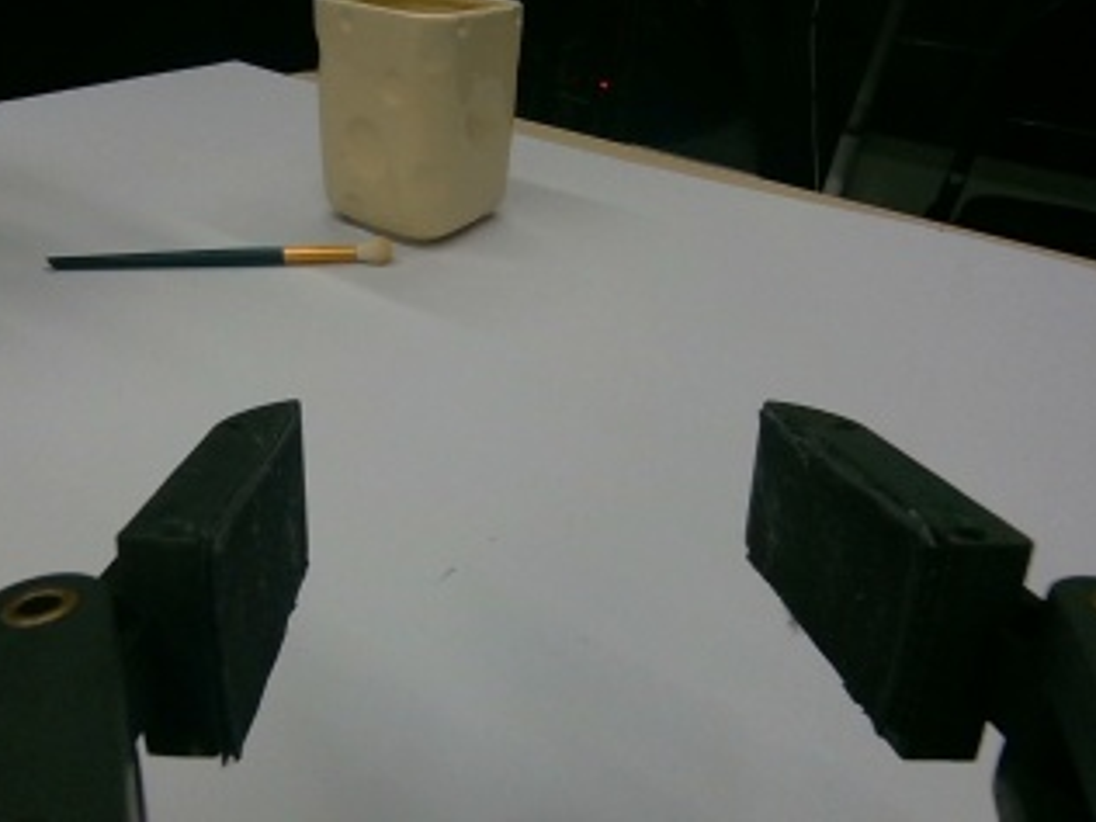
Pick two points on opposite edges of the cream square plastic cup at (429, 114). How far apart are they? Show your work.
Real span: about 9.5 cm
Endpoints: (320, 114), (511, 114)
Span in pixels = 511 - 320 = 191 px
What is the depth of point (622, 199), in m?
0.46
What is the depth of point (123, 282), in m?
0.34
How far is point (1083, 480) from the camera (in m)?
0.26
